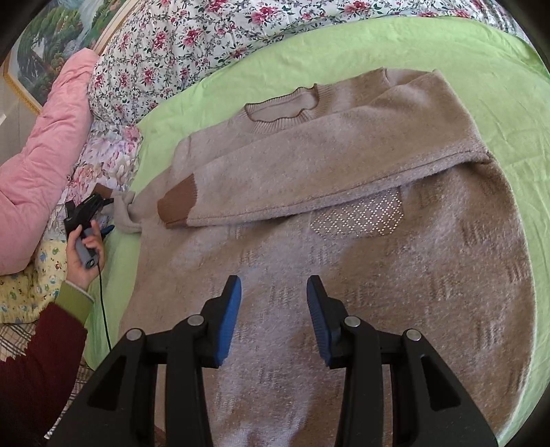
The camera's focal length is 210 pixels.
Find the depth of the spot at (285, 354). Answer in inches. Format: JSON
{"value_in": 5.5}
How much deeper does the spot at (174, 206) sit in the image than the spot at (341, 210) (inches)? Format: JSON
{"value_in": 4.3}
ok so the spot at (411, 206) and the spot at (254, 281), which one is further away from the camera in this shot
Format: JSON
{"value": "spot at (254, 281)"}
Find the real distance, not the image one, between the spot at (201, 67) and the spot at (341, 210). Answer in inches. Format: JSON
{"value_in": 18.4}
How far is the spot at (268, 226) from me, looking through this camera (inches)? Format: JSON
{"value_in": 8.0}
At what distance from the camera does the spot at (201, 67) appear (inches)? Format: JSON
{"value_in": 14.6}
